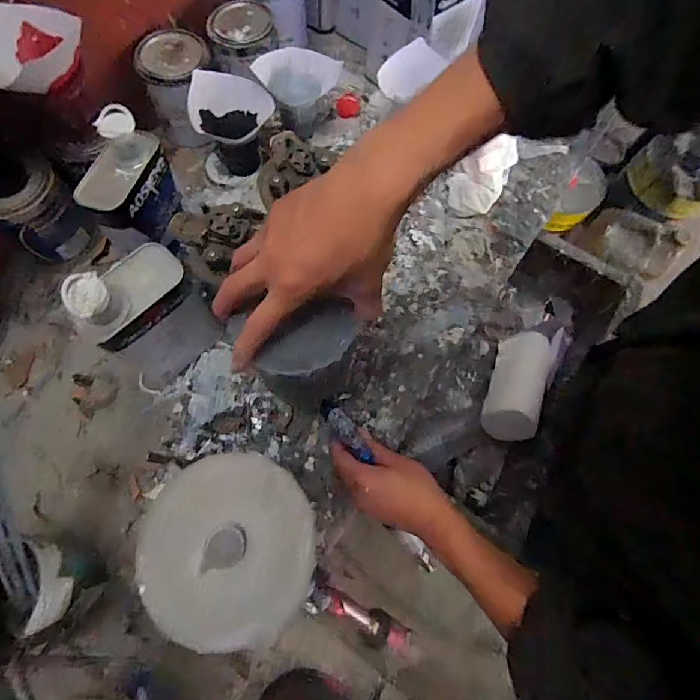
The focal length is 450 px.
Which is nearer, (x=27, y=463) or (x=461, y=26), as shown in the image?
(x=27, y=463)

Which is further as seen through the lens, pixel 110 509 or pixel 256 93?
pixel 256 93

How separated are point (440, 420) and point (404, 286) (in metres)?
0.245

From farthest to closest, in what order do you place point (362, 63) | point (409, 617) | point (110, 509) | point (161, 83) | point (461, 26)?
point (409, 617) > point (362, 63) > point (461, 26) > point (161, 83) > point (110, 509)

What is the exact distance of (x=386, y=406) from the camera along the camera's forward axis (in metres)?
0.596

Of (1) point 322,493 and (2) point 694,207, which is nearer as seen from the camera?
(1) point 322,493

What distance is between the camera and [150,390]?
0.586 metres

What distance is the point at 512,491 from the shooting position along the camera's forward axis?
704 mm

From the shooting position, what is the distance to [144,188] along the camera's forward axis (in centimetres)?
49.7

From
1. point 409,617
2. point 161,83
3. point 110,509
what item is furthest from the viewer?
point 409,617

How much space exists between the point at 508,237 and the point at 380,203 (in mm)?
474

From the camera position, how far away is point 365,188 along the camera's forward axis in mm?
266

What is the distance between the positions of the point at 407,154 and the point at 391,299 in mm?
375

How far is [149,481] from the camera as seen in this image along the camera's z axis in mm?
556

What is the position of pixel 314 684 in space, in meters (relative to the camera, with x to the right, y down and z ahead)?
(-0.082, 0.742, 1.074)

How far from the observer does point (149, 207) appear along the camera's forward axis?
52.0 cm

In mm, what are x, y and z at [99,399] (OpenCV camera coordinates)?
(-323, 62, 573)

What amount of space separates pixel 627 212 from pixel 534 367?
88.2 cm

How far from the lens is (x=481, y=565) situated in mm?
410

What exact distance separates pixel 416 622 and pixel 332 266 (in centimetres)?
124.9

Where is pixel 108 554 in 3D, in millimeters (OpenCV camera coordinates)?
(-270, 226, 514)

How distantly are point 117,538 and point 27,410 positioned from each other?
20.6 centimetres

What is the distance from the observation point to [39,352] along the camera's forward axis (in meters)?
0.593
